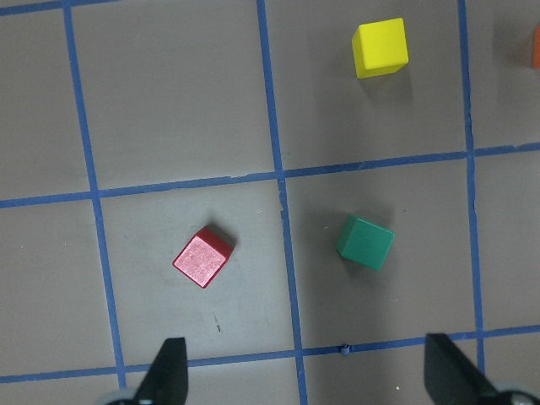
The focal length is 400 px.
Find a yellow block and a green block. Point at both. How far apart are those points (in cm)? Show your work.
Yellow block: at (380, 44), depth ≈ 43.7 cm
Green block: at (364, 242), depth ≈ 45.9 cm
Difference in the image plane ≈ 22.2 cm
Depth difference = 45.9 - 43.7 = 2.2 cm
Distance = sqrt(difference in the image plane^2 + depth difference^2) = sqrt(22.2^2 + 2.2^2) = 22.3 cm
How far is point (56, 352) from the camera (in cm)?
53.2
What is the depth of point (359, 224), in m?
0.457
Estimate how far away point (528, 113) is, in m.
0.490
